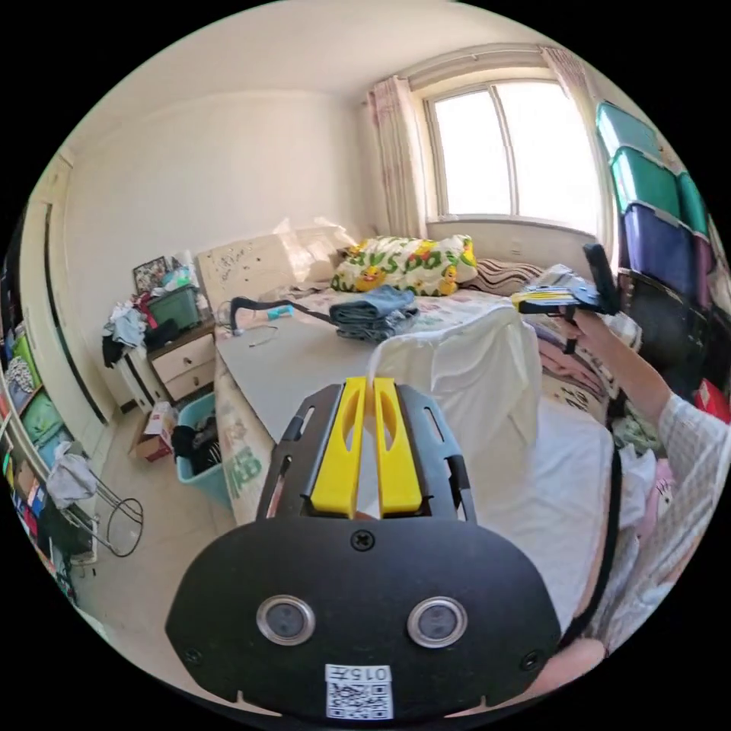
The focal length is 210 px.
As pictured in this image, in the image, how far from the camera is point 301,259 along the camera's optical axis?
196.1 centimetres

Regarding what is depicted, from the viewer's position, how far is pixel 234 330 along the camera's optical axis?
3.885 feet

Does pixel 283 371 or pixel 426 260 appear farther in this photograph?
pixel 426 260

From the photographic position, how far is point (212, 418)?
92.0 cm

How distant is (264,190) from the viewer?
4.991 ft

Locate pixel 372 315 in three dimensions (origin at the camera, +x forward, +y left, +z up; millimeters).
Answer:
(716, -19, 194)

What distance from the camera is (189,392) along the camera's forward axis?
1298 millimetres

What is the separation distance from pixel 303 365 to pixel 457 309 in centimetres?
81.7

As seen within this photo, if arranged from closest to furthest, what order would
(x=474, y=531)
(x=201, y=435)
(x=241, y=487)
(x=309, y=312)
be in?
(x=474, y=531)
(x=241, y=487)
(x=201, y=435)
(x=309, y=312)

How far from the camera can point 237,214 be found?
1.48m

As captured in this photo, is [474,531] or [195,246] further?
[195,246]

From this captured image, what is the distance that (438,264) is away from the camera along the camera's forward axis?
126.7cm

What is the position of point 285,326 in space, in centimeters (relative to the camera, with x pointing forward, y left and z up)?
(110.9, 45.0, 25.4)

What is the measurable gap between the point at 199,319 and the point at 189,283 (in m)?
0.32

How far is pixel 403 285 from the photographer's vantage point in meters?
1.38

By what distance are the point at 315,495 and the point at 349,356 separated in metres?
0.66

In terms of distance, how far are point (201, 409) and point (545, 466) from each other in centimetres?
139.9

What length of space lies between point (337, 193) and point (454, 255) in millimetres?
1707

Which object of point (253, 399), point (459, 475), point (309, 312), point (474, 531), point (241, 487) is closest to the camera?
point (474, 531)

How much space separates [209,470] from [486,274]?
76.19 inches

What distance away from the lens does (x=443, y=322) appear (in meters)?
0.87

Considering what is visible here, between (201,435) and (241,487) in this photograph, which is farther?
(201,435)

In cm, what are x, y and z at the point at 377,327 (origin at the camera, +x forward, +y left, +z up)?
(74.4, -3.5, 15.8)
